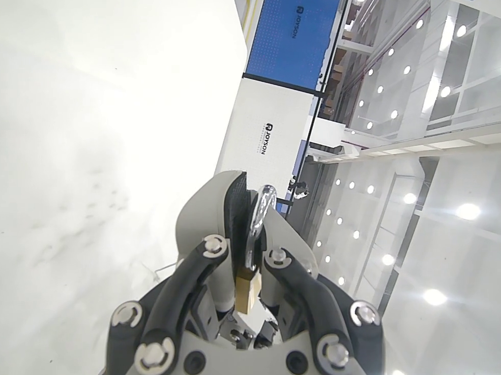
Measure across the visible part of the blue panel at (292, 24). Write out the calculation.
Actual span ~ 90.4 cm
Opposite edges: (259, 17), (331, 34)
Apparent span = sqrt((331 - 259)**2 + (34 - 17)**2) = 74 px
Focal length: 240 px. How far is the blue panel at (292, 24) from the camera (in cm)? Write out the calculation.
Distance = focal length * actual span / apparent span = 240 * 90.4 / 74 = 293.2 cm
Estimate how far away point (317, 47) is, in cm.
291.9
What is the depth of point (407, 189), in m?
5.568
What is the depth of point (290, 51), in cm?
297.4
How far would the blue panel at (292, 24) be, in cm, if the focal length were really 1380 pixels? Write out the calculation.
Distance = focal length * actual span / apparent span = 1380 * 90.4 / 74 = 1685.8 cm
